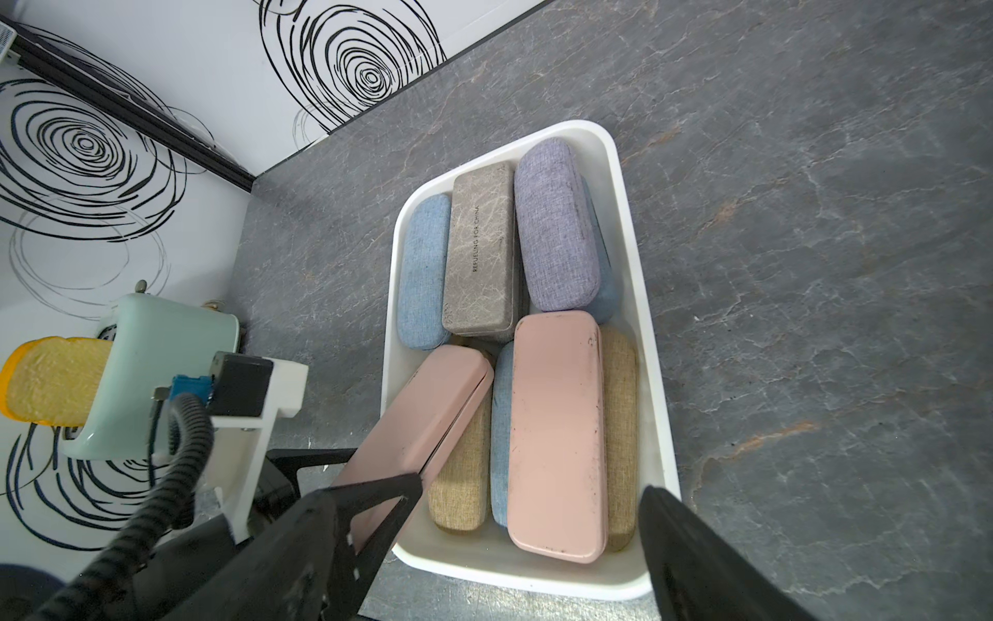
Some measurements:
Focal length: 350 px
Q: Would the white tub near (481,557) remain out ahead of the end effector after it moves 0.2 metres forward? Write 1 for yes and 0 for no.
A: 0
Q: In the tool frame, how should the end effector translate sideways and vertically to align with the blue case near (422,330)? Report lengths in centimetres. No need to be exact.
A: 7 centimetres to the left, then 8 centimetres down
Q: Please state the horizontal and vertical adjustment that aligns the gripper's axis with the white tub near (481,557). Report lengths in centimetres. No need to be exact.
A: 1 centimetre to the left / 20 centimetres down
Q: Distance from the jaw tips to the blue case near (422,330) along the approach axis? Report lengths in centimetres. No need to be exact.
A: ~23 centimetres
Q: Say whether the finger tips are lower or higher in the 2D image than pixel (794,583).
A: higher
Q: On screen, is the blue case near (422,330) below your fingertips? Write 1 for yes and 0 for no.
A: 0
